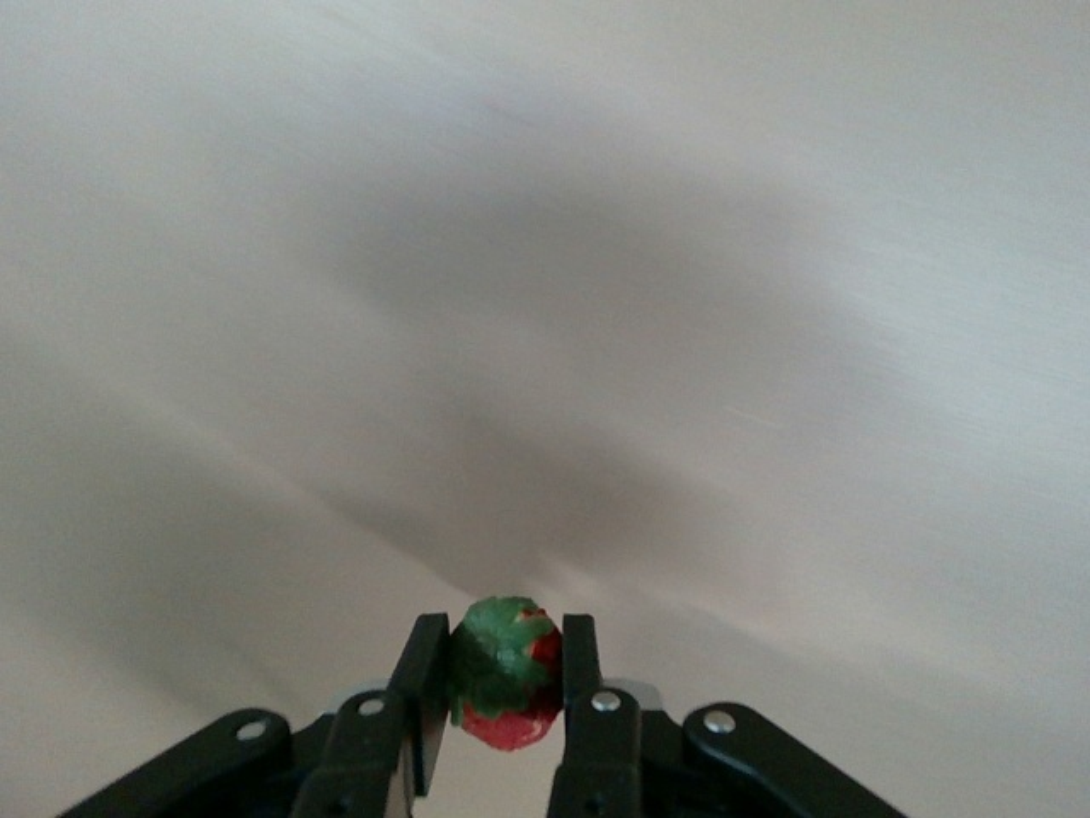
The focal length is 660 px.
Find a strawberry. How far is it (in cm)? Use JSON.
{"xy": [504, 675], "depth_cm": 14.3}
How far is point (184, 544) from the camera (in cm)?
23.6
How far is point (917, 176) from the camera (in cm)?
15.3
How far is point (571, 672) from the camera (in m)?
0.132
